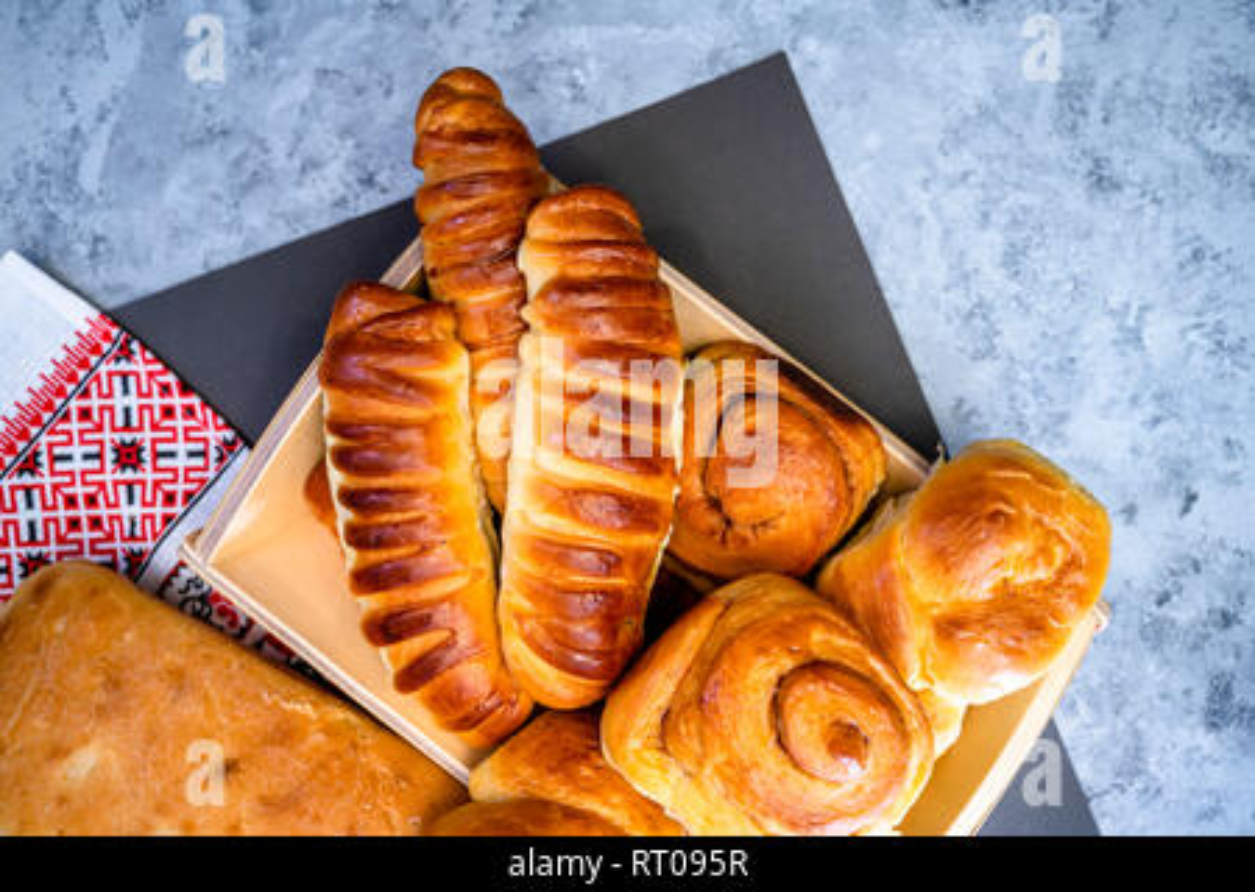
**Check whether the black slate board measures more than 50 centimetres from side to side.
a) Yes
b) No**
b) No

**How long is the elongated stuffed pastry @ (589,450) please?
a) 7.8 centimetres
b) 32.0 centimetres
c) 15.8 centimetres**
c) 15.8 centimetres

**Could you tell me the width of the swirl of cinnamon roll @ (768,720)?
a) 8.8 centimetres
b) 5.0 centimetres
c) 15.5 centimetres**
a) 8.8 centimetres

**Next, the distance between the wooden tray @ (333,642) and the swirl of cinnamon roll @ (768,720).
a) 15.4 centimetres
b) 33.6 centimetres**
a) 15.4 centimetres

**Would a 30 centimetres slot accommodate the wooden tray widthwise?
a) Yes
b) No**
a) Yes

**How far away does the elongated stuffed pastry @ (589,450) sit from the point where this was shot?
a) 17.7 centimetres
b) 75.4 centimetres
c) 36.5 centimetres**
c) 36.5 centimetres

